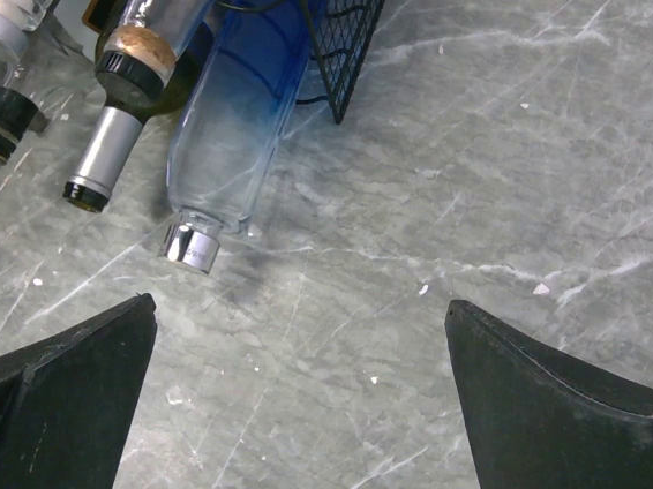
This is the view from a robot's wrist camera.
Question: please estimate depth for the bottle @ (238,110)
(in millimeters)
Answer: Around 320 millimeters

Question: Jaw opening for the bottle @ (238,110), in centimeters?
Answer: Around 5.8 centimeters

